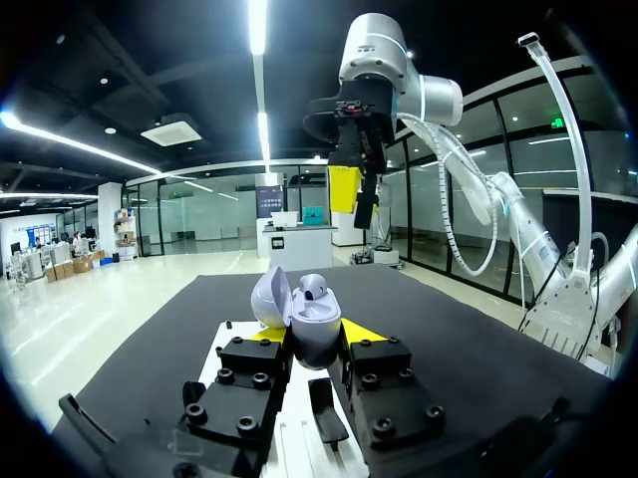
The image puts the open case located at [314, 319] at a depth of 0.10 meters.
Of the spot at pixel [218, 117] and the spot at pixel [159, 234], the lower depth value goes to the spot at pixel [218, 117].
By my estimate, the spot at pixel [239, 298] is 0.50 meters from the camera.
The range from the camera to the spot at pixel [319, 165] is 4.54 meters.
Along the camera's viewing axis, the spot at pixel [481, 283] is 1.94 meters out.
A straight line from the spot at pixel [465, 286] to the open case located at [314, 319] would be 2.72 meters long.
